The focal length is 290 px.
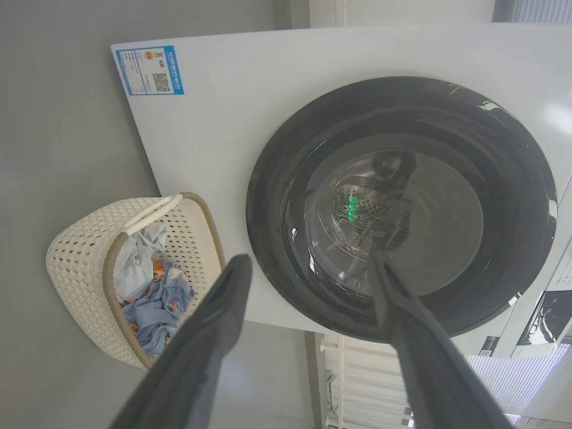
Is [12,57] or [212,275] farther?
[212,275]

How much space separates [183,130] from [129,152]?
0.125m

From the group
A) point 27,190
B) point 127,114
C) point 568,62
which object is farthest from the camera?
point 127,114

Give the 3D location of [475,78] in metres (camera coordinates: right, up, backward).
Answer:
(0.228, 0.165, -0.328)

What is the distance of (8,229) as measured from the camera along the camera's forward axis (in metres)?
0.383

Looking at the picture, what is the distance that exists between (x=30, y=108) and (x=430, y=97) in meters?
0.508

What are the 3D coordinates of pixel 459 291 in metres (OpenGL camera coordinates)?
(0.288, -0.129, -0.469)

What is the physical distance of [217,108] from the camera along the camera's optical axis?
45.9 cm

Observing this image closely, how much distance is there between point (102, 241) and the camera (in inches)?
16.59

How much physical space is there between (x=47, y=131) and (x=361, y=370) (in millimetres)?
1747

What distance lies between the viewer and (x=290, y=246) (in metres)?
0.525

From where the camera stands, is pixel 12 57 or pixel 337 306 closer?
pixel 12 57

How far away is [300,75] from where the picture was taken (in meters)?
0.395

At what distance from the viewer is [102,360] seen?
1.716ft

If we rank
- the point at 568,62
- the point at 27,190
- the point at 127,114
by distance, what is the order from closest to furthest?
1. the point at 568,62
2. the point at 27,190
3. the point at 127,114

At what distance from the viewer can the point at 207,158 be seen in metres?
0.509

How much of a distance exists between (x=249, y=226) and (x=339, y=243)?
17.1 cm

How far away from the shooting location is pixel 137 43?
0.457m

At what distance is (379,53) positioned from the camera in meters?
0.351

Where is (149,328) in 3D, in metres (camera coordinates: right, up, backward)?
(-0.227, -0.191, -0.518)

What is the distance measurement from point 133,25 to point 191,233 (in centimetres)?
38.7

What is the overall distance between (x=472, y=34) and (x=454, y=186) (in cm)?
20.3

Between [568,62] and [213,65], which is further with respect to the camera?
[213,65]
